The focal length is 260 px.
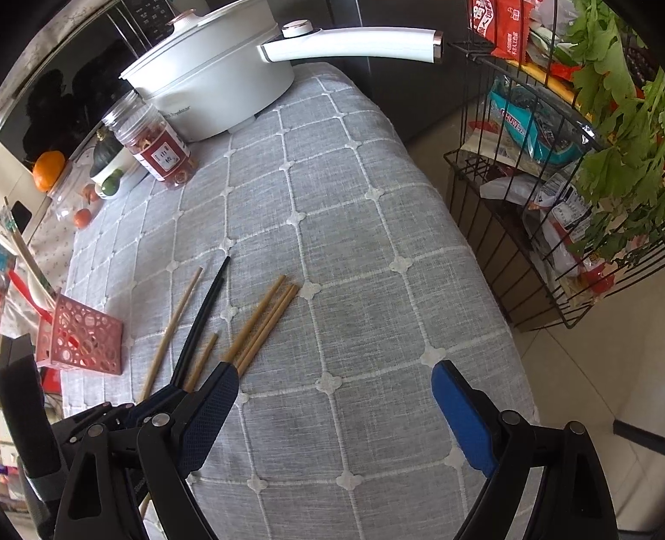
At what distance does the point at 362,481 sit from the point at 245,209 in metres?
0.25

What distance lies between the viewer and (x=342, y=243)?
0.21 meters

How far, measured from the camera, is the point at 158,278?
242mm

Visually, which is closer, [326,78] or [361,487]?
[361,487]

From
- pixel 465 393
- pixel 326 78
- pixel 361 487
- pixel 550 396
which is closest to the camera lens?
pixel 465 393

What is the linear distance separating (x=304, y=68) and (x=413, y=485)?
55.0 centimetres

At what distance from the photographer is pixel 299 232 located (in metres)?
0.22

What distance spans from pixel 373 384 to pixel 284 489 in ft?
0.34

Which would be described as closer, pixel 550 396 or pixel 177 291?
pixel 177 291

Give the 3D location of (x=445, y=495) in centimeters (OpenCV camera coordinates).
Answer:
(7.2, 14.0, 10.9)

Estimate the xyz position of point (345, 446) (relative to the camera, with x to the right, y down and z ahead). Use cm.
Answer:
(0.8, 11.3, 14.3)

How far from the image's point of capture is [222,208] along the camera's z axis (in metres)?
0.26

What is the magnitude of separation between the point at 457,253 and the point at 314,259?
0.11m

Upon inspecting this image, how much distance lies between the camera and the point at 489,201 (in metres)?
0.30

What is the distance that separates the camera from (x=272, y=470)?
14.4cm

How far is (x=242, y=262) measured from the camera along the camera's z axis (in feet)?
0.73

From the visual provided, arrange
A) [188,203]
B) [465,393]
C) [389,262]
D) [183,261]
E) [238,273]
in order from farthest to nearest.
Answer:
[188,203] > [183,261] > [238,273] > [389,262] > [465,393]

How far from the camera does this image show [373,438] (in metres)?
0.14

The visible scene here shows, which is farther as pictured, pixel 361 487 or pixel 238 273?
pixel 238 273

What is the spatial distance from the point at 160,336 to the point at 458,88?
0.89 metres

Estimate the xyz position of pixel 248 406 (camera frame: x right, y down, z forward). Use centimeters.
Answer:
(-6.3, 9.9, 16.9)

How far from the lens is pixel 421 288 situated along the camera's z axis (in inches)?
6.94

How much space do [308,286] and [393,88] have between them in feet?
1.61
